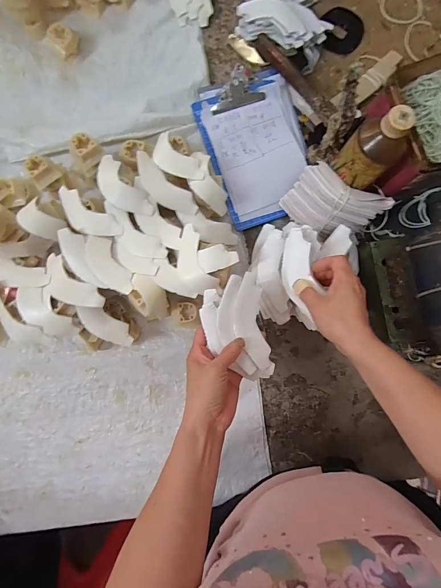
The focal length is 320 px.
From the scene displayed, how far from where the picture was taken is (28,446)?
511 mm

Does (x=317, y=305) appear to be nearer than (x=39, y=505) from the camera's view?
Yes

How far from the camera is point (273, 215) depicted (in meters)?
0.519

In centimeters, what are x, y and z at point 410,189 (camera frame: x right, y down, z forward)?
(27.3, -15.0, 46.3)

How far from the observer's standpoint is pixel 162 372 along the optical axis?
520mm

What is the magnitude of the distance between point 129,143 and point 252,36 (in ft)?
1.009

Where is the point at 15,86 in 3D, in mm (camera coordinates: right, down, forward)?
(-360, -363, 564)

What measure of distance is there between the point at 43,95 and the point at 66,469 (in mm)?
628

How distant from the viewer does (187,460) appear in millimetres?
324

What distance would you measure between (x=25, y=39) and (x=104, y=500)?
801 millimetres

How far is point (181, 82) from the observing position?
1.813 ft

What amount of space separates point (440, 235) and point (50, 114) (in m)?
0.625

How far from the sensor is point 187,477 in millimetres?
317

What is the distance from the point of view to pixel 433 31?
56.9 centimetres

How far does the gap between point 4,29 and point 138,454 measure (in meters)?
0.775

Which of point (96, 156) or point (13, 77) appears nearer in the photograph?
point (96, 156)

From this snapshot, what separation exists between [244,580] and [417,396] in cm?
21.0

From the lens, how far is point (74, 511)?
19.89 inches

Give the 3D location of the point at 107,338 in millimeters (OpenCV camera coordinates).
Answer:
(-159, 63, 456)

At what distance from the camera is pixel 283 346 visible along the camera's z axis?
52.5 centimetres

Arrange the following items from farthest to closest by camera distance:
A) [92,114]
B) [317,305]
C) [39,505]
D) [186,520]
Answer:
[92,114], [39,505], [317,305], [186,520]

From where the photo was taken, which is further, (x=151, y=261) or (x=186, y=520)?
(x=151, y=261)

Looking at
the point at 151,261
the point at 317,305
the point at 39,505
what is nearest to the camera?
the point at 317,305
